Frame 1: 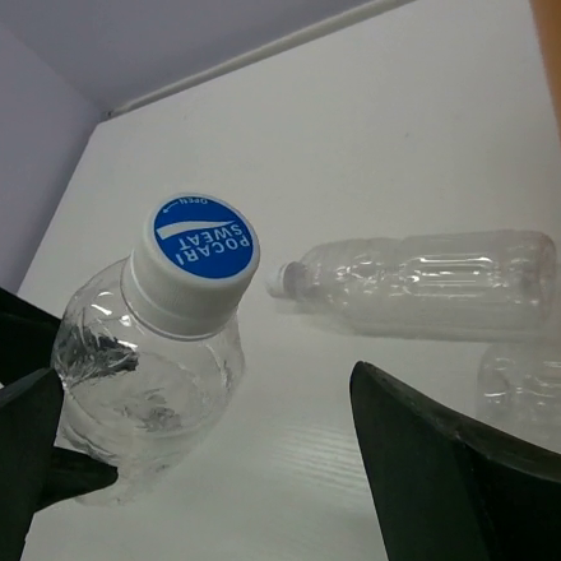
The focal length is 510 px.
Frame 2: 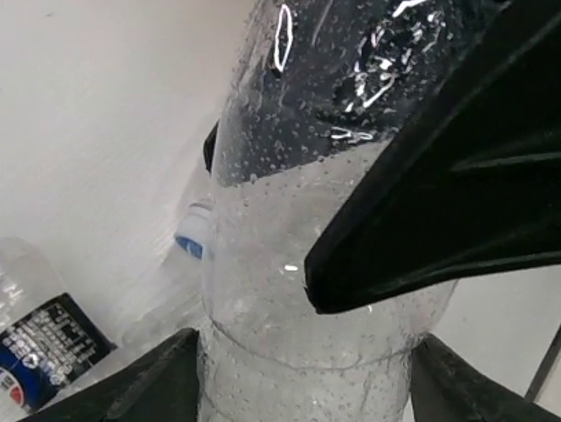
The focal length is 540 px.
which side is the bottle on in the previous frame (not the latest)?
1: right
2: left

1: right

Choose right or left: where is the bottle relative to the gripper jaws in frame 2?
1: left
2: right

1: left

